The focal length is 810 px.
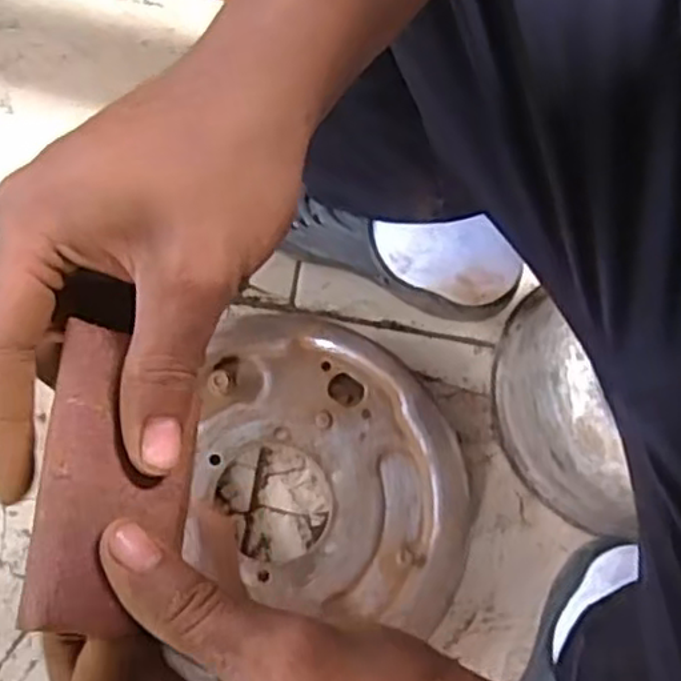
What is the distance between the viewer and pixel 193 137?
0.23m

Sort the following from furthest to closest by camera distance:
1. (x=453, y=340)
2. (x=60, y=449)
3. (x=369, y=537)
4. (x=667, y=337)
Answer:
1. (x=453, y=340)
2. (x=369, y=537)
3. (x=667, y=337)
4. (x=60, y=449)

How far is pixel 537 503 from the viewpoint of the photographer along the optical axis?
68.2 cm

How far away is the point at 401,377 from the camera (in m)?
0.67

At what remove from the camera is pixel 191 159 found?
229mm

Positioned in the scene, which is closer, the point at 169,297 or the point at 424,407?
the point at 169,297

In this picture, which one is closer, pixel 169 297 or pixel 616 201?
pixel 169 297

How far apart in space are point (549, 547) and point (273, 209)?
52.1 cm

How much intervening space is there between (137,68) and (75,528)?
62.4 cm

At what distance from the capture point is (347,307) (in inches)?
28.36

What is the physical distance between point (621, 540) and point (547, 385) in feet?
0.48

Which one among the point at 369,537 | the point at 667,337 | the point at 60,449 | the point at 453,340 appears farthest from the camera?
the point at 453,340

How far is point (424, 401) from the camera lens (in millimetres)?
662

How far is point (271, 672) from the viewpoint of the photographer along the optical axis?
20.8 cm

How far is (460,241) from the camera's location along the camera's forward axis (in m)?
0.61

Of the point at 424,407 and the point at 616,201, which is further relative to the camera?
the point at 424,407

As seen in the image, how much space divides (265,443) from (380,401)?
3.88 inches

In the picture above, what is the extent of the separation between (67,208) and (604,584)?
1.661 feet

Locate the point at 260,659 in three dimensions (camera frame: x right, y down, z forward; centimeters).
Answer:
(-2.1, 8.4, 20.9)

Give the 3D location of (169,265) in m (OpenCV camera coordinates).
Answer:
(-0.049, -0.021, 0.229)

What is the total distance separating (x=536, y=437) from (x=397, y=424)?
0.10 meters

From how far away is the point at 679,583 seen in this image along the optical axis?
1.294ft

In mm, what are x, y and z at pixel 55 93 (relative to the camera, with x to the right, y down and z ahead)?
(-266, -229, 734)
